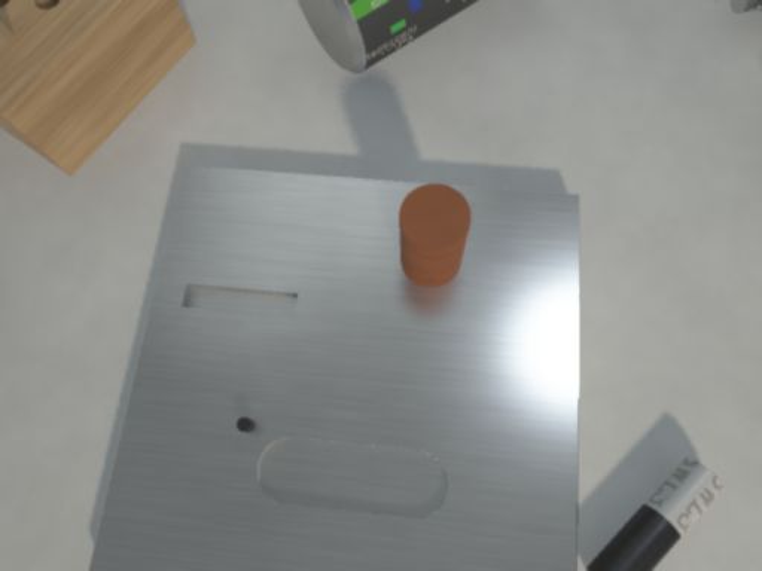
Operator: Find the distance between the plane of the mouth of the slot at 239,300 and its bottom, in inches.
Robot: About 0.3 inches.
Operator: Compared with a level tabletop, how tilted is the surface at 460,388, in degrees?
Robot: About 0°.
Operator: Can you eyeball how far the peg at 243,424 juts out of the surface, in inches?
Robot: About 0.3 inches.
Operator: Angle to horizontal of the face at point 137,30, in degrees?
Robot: About 90°.
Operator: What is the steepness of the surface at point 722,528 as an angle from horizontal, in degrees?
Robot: About 0°.
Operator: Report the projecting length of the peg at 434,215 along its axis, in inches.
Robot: About 1.9 inches.
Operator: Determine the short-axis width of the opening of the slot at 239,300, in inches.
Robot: About 0.5 inches.
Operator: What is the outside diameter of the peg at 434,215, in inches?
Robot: About 1.1 inches.
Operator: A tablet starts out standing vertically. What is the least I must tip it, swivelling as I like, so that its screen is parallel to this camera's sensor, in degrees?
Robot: About 72°.
